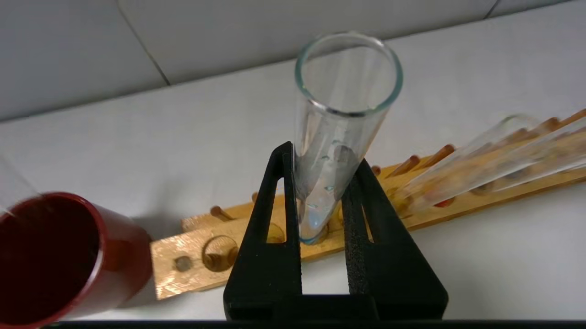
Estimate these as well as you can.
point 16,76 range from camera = 0.275 m.
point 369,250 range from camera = 0.078 m.
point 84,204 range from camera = 0.188 m.
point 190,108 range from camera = 0.325 m.
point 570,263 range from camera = 0.261 m.
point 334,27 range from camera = 0.312 m.
